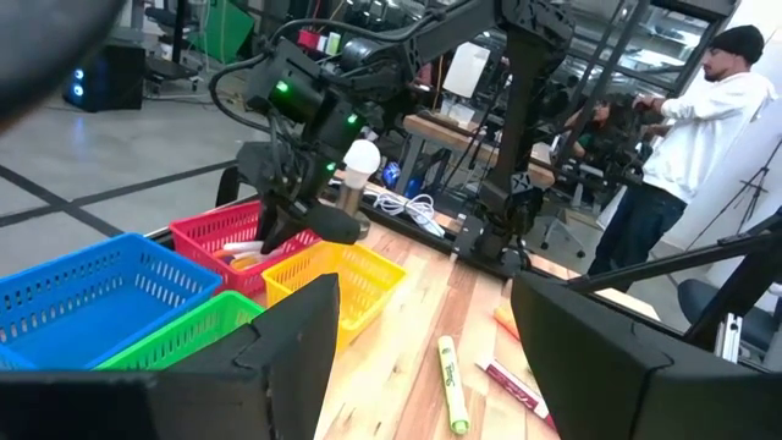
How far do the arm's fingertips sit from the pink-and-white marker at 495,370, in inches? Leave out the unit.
15.4

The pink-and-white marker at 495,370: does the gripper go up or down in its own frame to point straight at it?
down

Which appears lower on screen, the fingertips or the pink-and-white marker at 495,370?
the pink-and-white marker at 495,370

